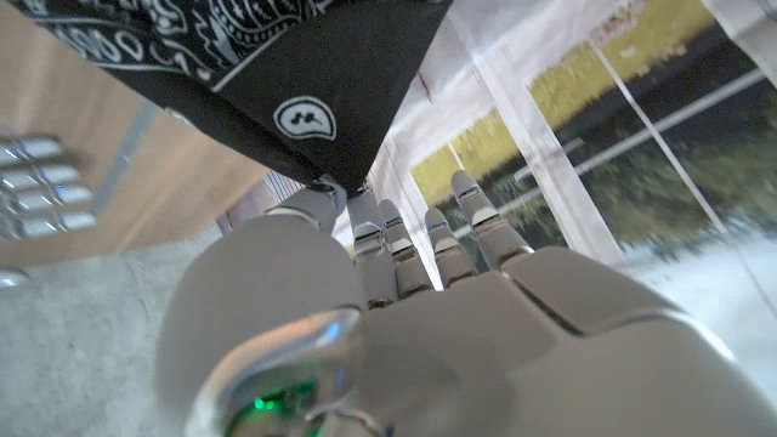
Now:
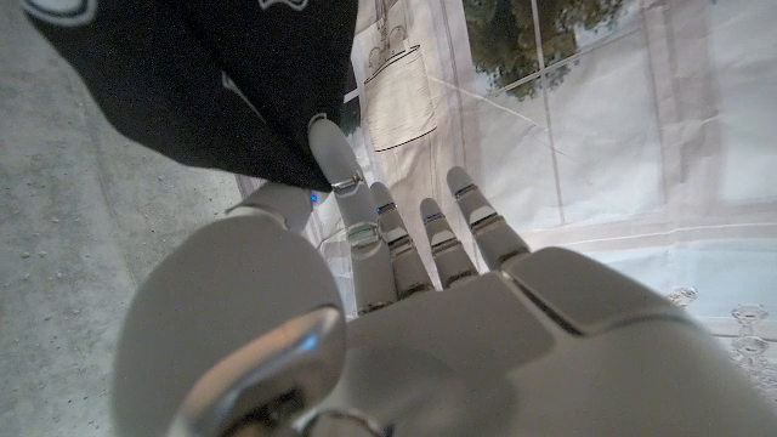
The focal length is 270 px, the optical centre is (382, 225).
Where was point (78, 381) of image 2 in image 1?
out of view
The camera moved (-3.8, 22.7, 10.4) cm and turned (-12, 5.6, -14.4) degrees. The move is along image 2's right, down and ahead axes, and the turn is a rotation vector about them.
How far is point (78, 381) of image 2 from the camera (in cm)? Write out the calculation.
Match in image 1: out of view, so can't triangulate
Depth by eye ≈ 47.5 cm
